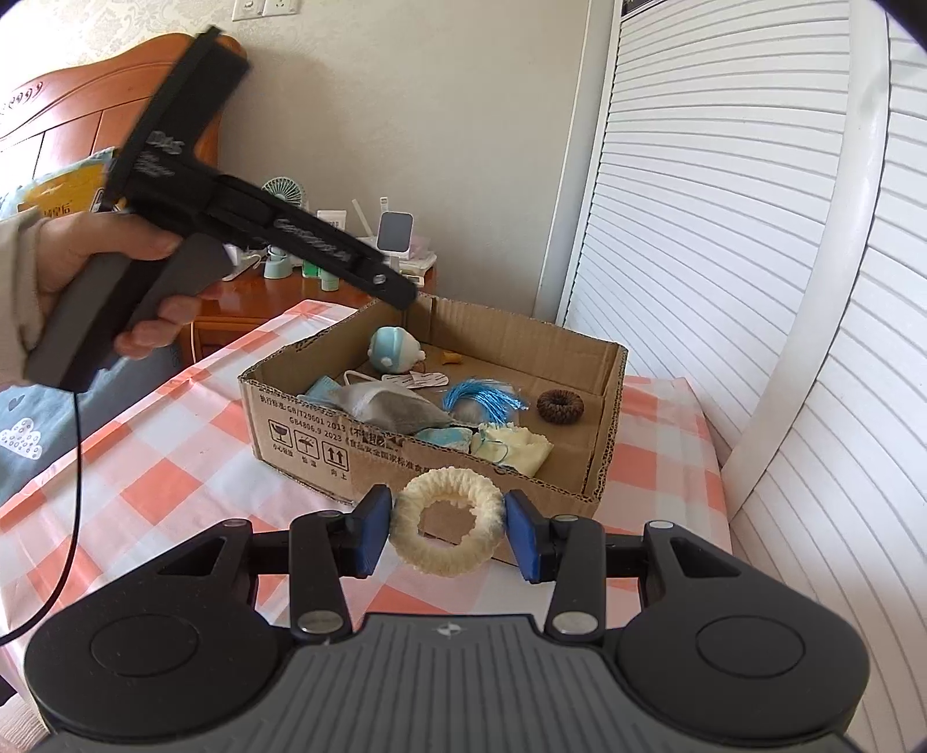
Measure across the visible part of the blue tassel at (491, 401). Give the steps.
Actual span: about 6.0 cm
Edges: (450, 389), (518, 409)
Apparent span = sqrt((518 - 450)^2 + (409 - 389)^2) = 71 px
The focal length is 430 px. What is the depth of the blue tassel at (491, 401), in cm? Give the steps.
Depth = focal length * actual span / apparent span = 430 * 6.0 / 71 = 36.3 cm
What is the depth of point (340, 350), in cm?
39.9
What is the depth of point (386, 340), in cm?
40.4
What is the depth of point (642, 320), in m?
0.667
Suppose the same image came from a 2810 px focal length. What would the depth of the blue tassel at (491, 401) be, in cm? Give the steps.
Depth = focal length * actual span / apparent span = 2810 * 6.0 / 71 = 237.5 cm
